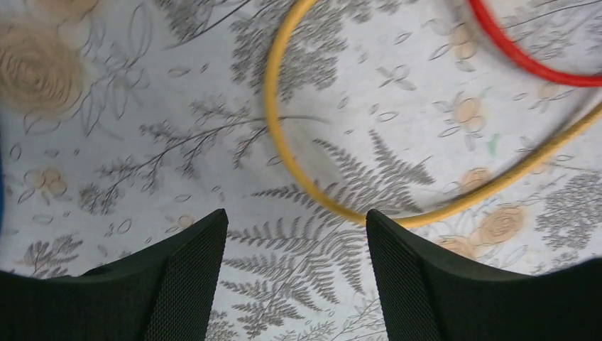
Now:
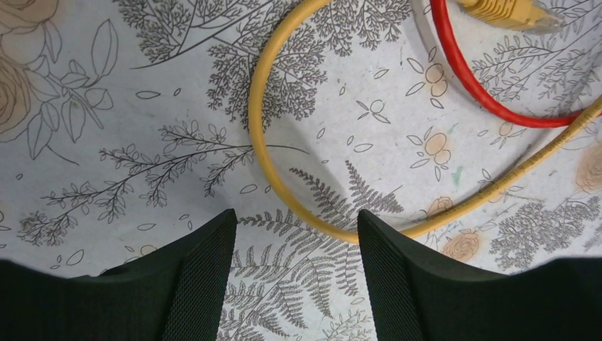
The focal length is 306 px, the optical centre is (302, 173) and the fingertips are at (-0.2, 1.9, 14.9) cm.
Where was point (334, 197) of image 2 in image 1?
[360, 168]
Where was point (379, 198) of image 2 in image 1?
[408, 169]
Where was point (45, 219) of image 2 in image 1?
[98, 190]
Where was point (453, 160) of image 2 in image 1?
[488, 128]
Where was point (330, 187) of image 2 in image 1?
[356, 158]
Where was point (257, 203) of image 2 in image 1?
[283, 174]
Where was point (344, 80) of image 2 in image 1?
[365, 47]
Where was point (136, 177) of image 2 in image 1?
[172, 151]
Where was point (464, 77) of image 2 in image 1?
[495, 35]
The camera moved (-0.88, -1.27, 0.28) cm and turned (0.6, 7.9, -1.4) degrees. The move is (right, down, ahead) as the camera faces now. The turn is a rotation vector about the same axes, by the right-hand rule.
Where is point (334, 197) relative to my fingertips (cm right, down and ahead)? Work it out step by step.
In image 1: (360, 168)
Lens distortion: small
Without the rotation = (360, 168) rotated by (-0.6, -7.9, 1.4) degrees = (317, 172)
Parallax in y = 172 − 197 = -25 px
Pixels from centre = 172 − 173 = -1 px
Depth = (focal length × move down − pixels from centre × move ahead) / parallax = (306 × (-1.27) − (-1) × 0.28) / (-25) = (-388.62 − (-0.28)) / (-25) = -388.34 / (-25) = 15.5 cm
Right of the camera = (x − centre x) × depth / focal length = (334 − 302) × 15.5 / 306 = 1.6 cm
Down from the camera = (y − centre y) × depth / focal length = (197 − 173) × 15.5 / 306 = 1.2 cm
From the fingertips = (right, down, depth) − fingertips = (1.6, 1.2, 15.5) − (-0.2, 1.9, 14.9) = (1.8, -0.7, 0.6) cm
Between the fingers? maybe
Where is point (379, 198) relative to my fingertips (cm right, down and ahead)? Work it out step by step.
In image 1: (408, 169)
Lens distortion: small
Without the rotation = (408, 169) rotated by (-0.6, -7.9, 1.4) degrees = (363, 174)
Parallax in y = 174 − 198 = -24 px
Pixels from centre = 174 − 173 = 1 px
Depth = (focal length × move down − pixels from centre × move ahead) / parallax = (306 × (-1.27) − 1 × 0.28) / (-24) = (-388.62 − 0.28) / (-24) = -388.9 / (-24) = 16.2 cm
Right of the camera = (x − centre x) × depth / focal length = (379 − 302) × 16.2 / 306 = 4.1 cm
Down from the camera = (y − centre y) × depth / focal length = (198 − 173) × 16.2 / 306 = 1.3 cm
From the fingertips = (right, down, depth) − fingertips = (4.1, 1.3, 16.2) − (-0.2, 1.9, 14.9) = (4.3, -0.6, 1.3) cm
Between the fingers? maybe
